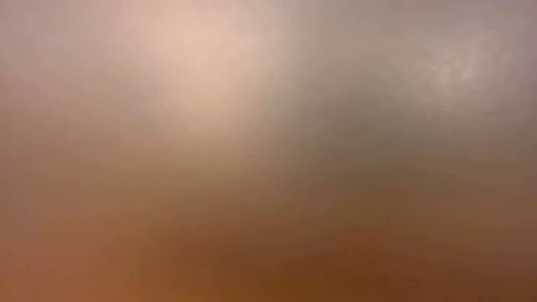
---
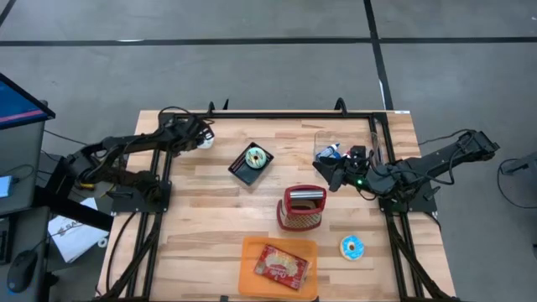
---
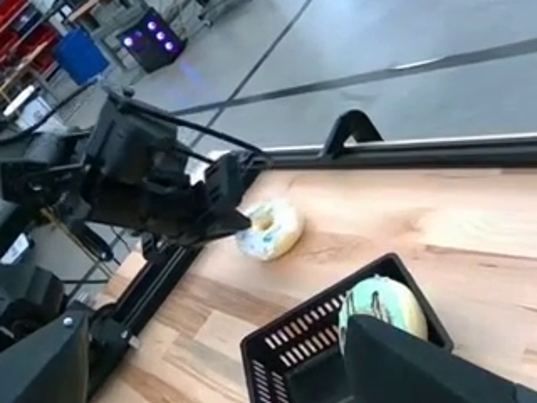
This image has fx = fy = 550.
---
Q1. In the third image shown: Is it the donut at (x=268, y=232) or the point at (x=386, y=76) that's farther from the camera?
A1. point at (x=386, y=76)

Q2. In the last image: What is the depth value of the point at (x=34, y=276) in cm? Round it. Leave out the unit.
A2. 62

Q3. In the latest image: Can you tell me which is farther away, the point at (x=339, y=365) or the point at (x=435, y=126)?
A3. point at (x=435, y=126)

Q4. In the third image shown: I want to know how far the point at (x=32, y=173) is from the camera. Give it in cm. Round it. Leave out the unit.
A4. 49

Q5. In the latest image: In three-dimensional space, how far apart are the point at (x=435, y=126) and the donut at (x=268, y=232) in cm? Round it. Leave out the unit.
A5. 171

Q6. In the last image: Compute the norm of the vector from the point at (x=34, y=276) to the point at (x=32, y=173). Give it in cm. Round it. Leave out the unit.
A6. 18

